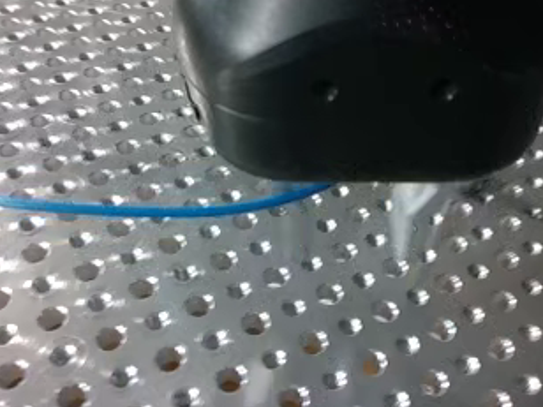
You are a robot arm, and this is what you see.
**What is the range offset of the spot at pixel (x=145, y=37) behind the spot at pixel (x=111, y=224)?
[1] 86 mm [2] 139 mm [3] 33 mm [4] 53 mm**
1

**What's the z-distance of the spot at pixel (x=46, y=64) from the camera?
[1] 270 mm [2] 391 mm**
1

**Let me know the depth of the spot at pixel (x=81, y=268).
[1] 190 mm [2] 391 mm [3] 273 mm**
1

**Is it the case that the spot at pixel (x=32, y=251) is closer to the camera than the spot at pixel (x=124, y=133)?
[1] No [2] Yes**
2

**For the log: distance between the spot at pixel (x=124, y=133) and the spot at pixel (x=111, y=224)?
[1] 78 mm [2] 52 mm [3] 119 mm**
2

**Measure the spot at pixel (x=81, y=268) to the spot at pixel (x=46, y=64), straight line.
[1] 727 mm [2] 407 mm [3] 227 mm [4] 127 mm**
4

